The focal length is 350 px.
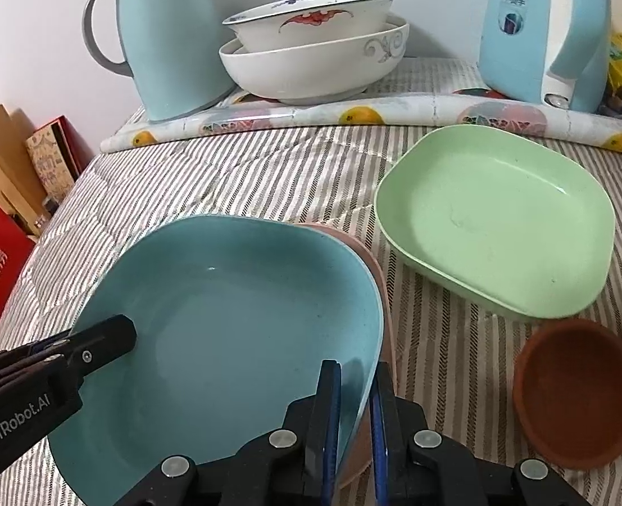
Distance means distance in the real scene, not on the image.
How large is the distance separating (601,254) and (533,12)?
8.90 inches

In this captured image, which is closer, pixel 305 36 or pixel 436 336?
pixel 436 336

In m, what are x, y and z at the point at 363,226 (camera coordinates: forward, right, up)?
(0.221, 0.034, 0.017)

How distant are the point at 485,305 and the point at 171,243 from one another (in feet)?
0.531

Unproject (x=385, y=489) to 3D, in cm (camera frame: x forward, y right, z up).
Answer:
(6.0, 1.5, -5.0)

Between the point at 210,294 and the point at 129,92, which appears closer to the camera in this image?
the point at 210,294

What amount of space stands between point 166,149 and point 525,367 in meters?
0.376

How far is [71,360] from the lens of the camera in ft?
0.348

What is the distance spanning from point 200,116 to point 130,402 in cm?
28.4

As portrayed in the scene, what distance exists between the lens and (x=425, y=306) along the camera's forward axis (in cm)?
17.8

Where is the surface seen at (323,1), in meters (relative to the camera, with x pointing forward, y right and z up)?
(0.349, 0.004, 0.314)

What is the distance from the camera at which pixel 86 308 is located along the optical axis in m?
0.145

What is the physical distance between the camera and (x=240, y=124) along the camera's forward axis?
0.314 metres

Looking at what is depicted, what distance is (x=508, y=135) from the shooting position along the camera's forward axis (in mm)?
211

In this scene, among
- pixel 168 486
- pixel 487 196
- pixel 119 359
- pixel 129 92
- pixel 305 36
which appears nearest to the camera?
pixel 168 486

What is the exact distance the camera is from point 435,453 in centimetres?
6.4

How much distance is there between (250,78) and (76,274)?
23.4cm

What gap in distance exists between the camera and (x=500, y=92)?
0.960ft

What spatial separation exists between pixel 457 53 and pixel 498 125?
0.679 feet

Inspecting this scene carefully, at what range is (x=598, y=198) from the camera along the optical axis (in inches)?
6.54

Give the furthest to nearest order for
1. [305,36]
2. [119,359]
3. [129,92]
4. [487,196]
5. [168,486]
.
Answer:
[129,92], [305,36], [487,196], [119,359], [168,486]

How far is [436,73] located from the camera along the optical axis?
34.8 cm
